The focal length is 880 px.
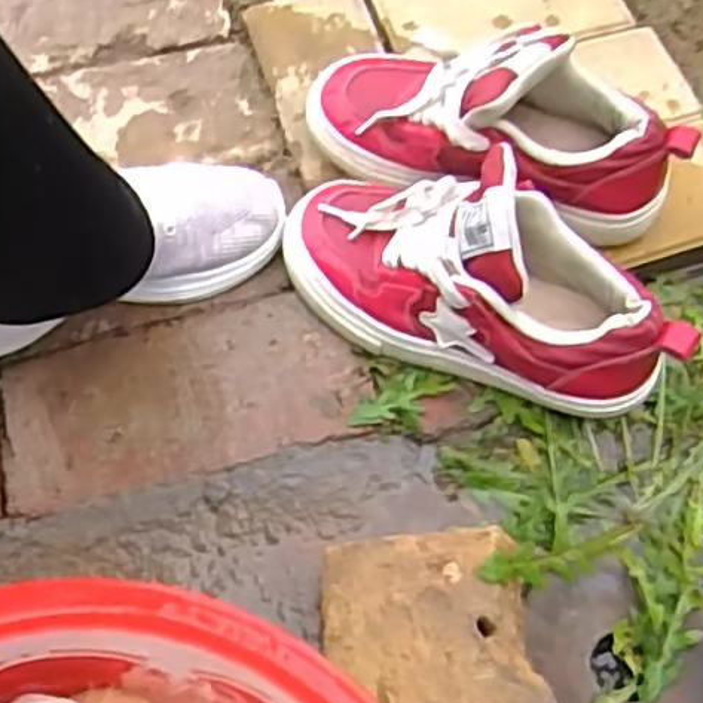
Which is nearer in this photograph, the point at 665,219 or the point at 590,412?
the point at 590,412

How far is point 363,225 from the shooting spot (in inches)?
21.48

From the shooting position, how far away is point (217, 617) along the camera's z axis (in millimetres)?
397

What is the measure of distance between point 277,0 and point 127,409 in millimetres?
347

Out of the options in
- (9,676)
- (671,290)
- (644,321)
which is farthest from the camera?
(671,290)

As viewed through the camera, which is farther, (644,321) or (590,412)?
(590,412)

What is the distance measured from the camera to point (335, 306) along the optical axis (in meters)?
0.56

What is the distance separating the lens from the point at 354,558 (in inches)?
18.49

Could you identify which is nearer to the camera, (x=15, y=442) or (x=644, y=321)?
(x=644, y=321)

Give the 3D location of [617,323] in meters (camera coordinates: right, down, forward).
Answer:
(0.148, -0.016, 0.488)

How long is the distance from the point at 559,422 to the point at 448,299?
4.80 inches

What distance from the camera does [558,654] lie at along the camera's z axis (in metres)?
0.48

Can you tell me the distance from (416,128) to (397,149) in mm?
23

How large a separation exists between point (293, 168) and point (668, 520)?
347 millimetres

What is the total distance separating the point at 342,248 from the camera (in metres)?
0.55

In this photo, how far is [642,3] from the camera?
2.377 feet

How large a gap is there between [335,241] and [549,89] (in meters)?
0.17

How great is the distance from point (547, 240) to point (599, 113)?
0.361ft

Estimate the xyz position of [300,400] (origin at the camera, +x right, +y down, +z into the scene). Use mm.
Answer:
(-32, 31, 552)

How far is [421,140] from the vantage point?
56.2 centimetres

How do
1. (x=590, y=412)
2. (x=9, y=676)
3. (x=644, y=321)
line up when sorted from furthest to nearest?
(x=590, y=412)
(x=644, y=321)
(x=9, y=676)

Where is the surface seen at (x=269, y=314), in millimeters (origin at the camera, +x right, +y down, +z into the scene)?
(-55, -25, 586)

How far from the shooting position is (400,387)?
0.56 metres
